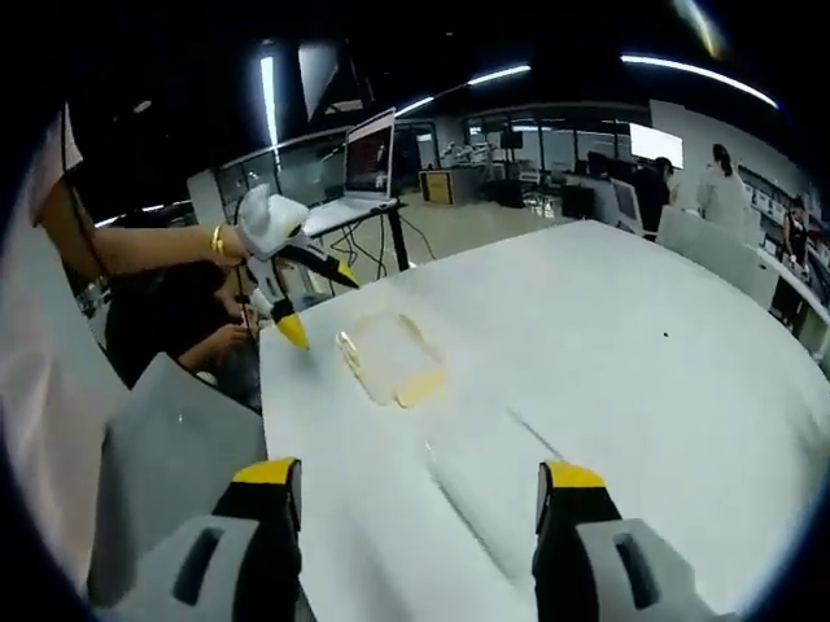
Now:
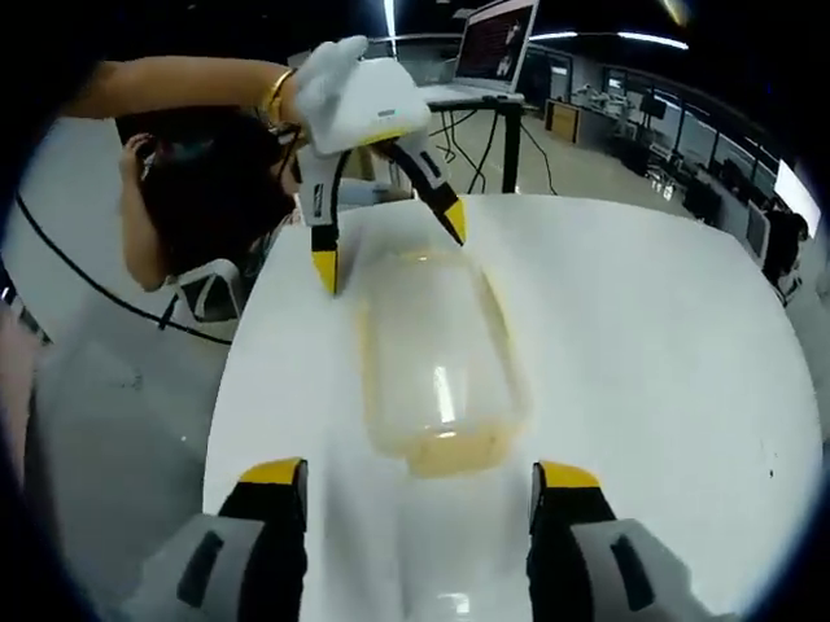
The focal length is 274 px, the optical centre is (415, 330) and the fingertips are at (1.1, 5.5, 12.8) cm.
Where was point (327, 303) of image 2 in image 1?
[304, 362]
